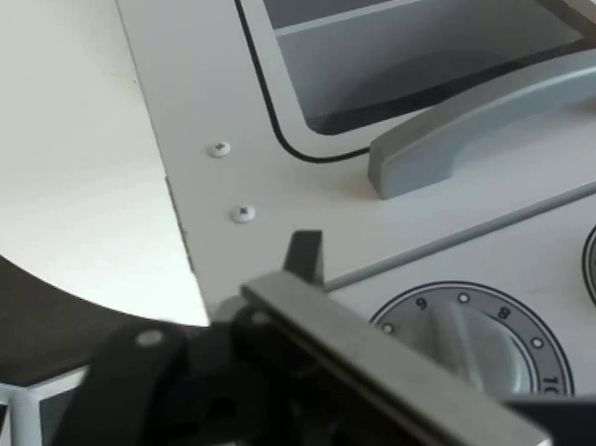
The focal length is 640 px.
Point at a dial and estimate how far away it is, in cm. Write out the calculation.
Position in the image: (460, 321)
Edge pixels: (408, 290), (572, 391)
Apparent size = √((572 − 408)² + (391 − 290)²) = 193 px
Actual size ≈ 5.2 cm
Distance from the camera = focal length × actual size ÷ apparent size = 640 × 5.2 ÷ 193 = 17.2 cm
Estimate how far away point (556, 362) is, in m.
0.175
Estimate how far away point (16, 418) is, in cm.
202.6
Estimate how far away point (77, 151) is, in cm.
55.0
